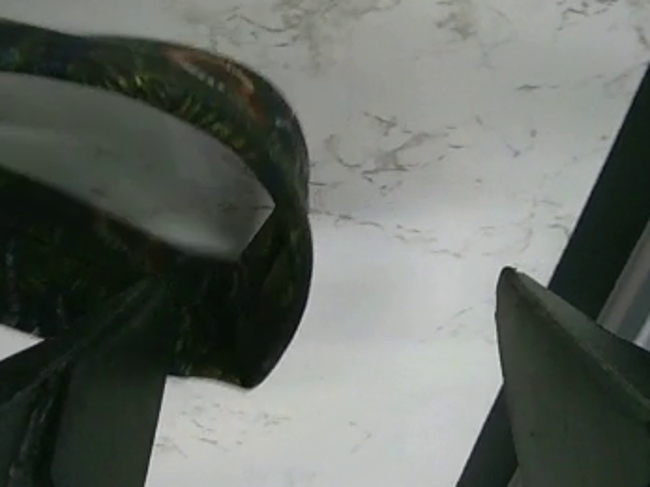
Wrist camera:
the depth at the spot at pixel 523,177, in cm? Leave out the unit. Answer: 18.1
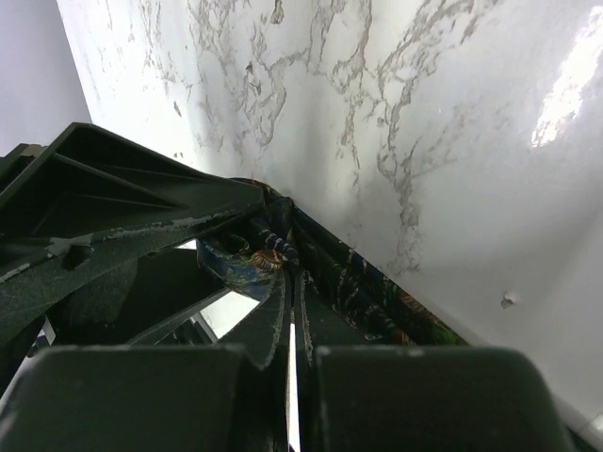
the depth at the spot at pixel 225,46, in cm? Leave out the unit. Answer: 15.9
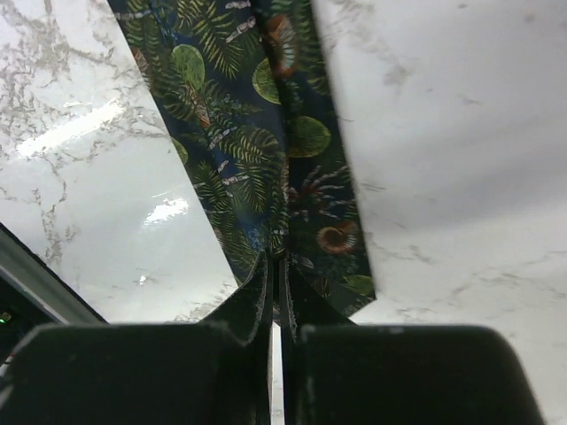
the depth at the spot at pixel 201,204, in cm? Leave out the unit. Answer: 17.7
